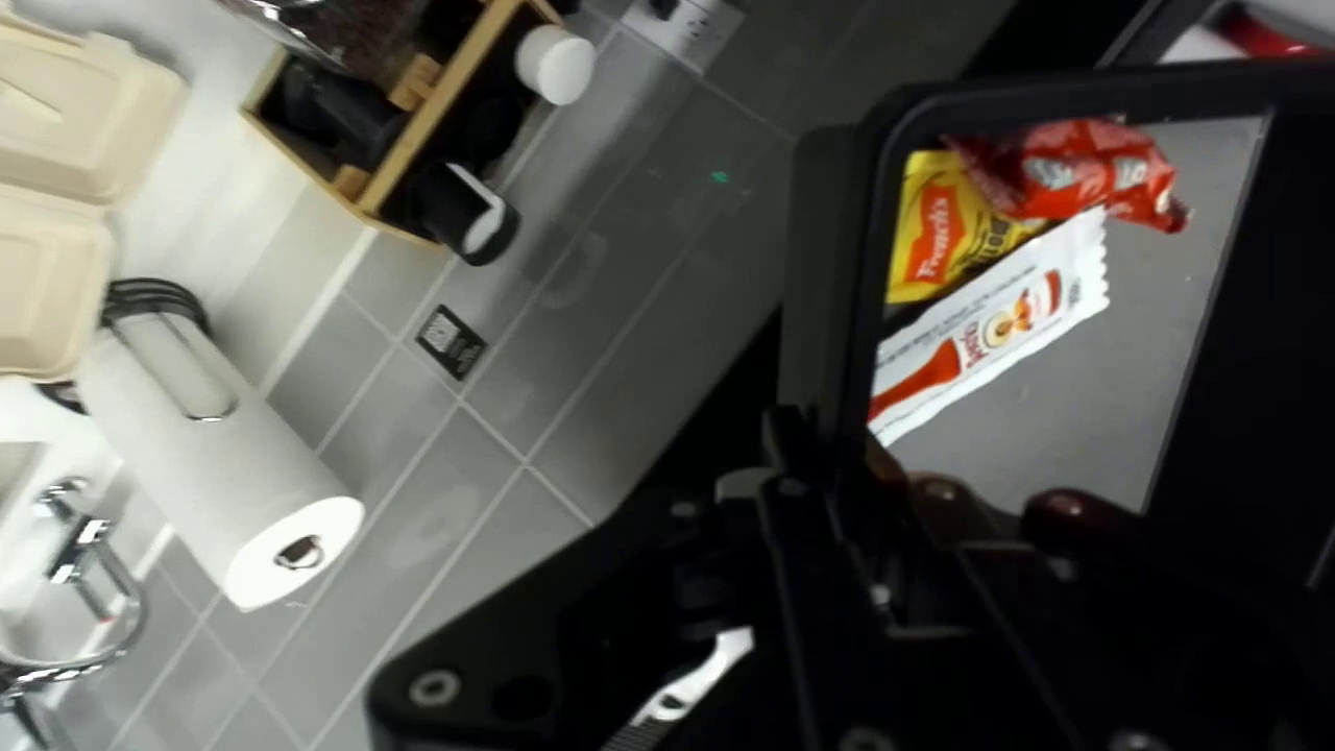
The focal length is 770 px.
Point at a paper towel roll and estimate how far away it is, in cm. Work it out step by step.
Position in the image: (224, 460)
Endpoints: (96, 335), (316, 575)
Size in the image = sqrt((316 - 96)^2 + (575 - 335)^2) = 326 px
Real size ≈ 30.0 cm
Distance from the camera = focal length * real size / size in the image = 770 * 30.0 / 326 = 70.9 cm
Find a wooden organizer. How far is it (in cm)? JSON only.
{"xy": [365, 198], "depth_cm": 67.7}
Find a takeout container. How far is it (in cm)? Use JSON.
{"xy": [52, 272], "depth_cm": 65.8}
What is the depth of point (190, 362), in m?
0.712
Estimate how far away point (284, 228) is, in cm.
83.7
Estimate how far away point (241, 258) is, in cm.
83.0
